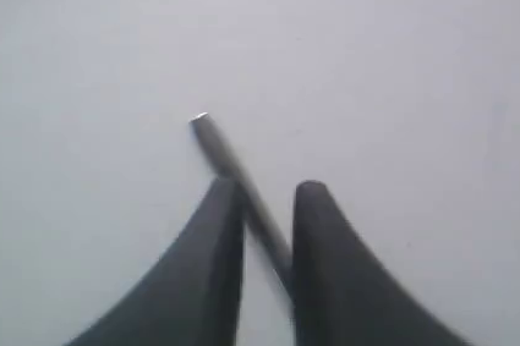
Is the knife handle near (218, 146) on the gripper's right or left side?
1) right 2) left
2)
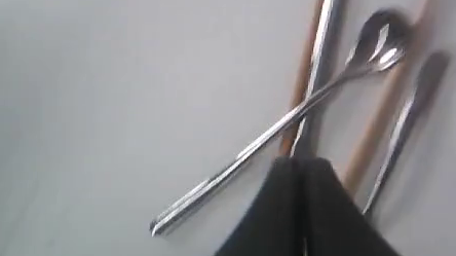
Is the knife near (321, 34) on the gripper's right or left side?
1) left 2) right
2)
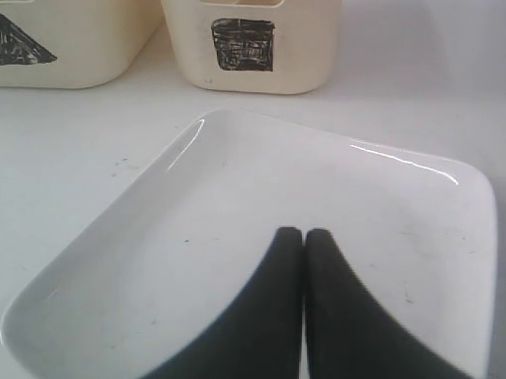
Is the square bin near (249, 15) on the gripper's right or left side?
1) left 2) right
1)
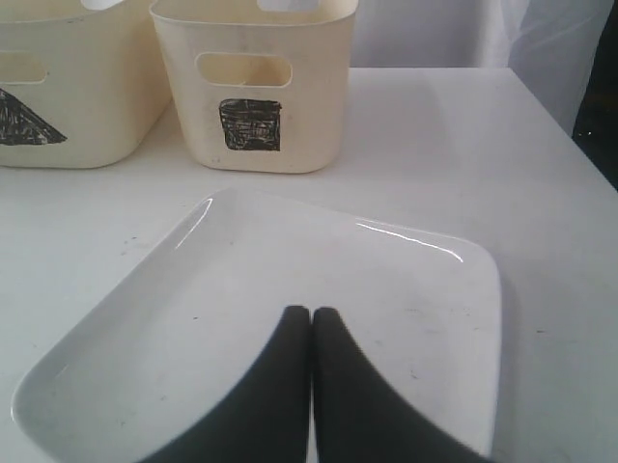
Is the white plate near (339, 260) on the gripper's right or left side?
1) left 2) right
2)
